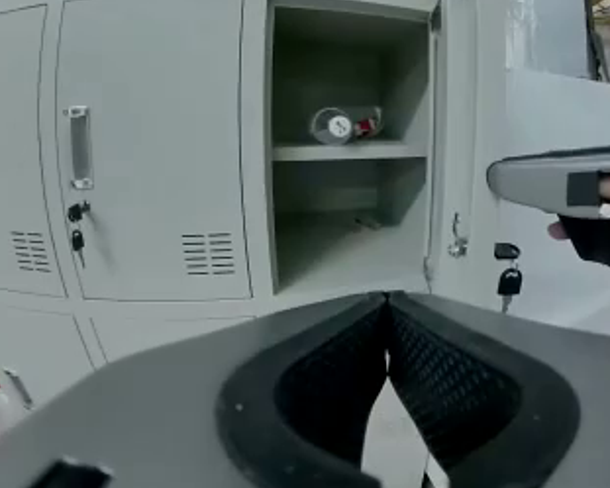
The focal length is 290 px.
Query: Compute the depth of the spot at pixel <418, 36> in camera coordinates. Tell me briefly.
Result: Close to 42.9 cm.
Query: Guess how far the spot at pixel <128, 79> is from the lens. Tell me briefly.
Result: Estimated at 33.1 cm.
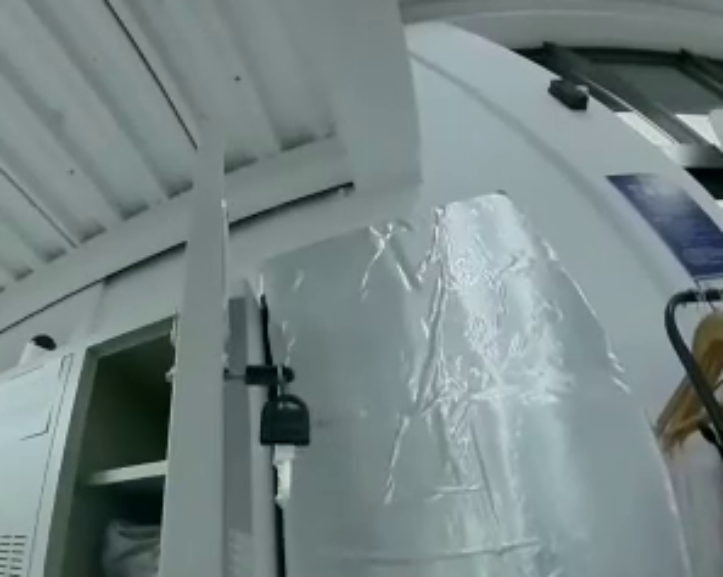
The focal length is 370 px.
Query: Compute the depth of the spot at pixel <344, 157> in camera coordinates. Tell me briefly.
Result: Close to 146.5 cm.
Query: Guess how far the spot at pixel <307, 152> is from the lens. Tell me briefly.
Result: Estimated at 150.9 cm.
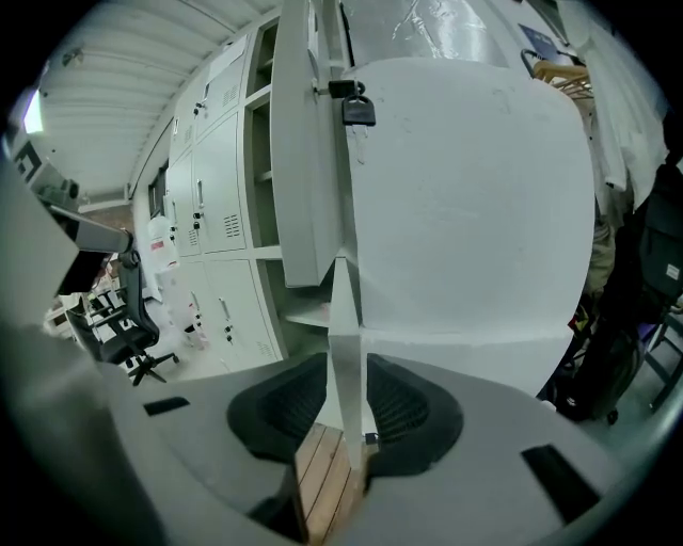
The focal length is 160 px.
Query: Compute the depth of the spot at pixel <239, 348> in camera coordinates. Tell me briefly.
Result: Close to 62.0 cm.
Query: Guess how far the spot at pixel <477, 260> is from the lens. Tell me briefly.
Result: Estimated at 21.0 cm.
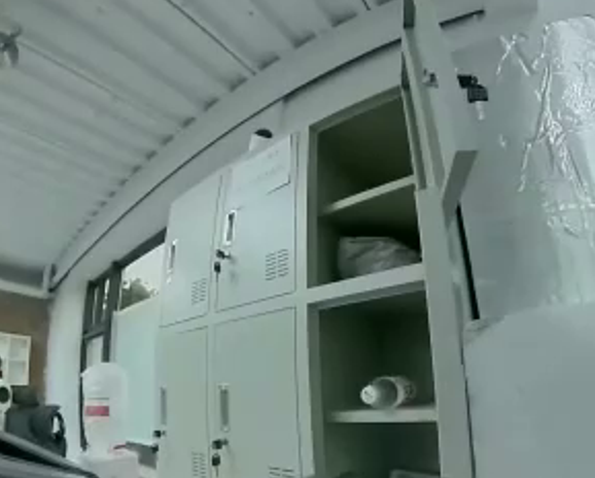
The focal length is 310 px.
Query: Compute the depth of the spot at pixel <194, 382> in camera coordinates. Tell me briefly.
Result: Close to 75.4 cm.
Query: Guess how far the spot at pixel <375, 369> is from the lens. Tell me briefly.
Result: Estimated at 76.7 cm.
